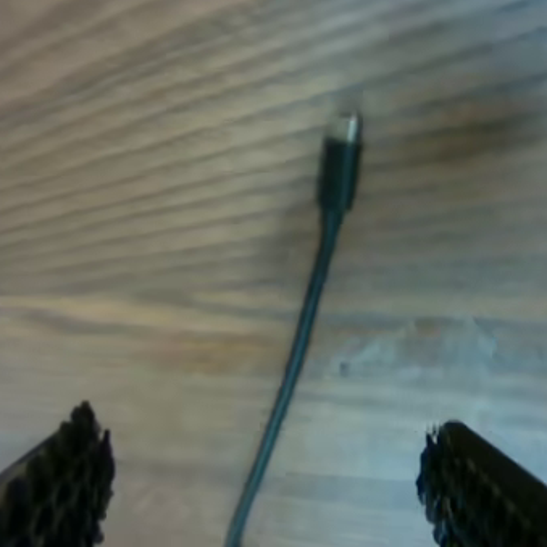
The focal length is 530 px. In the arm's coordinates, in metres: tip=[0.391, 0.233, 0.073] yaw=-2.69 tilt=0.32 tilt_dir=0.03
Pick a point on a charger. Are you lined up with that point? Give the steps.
Charger: pixel (299, 341)
Where the gripper would land: (354, 295)
Offset right in the picture ≈ -0.018 m
Offset up in the picture ≈ -0.018 m
Picture right, in the arm's axes = (cos(yaw), sin(yaw)) = (cos(-2.69), sin(-2.69)) = (-0.900, -0.436)
Picture up, in the arm's axes = (-sin(yaw), cos(yaw)) = (0.436, -0.900)
Move = offset right × picture right + offset up × picture up = -0.018 × (-0.900, -0.436) + (-0.018) × (0.436, -0.900) = (0.008, 0.024) m
Goal = tip + move = (0.391, 0.233) + (0.008, 0.024) = (0.399, 0.257) m
Distance to move = √(0.008² + 0.024²) = 0.025 m
Lined up (within 0.02 m)? 0.025 ≥ 0.02, so no
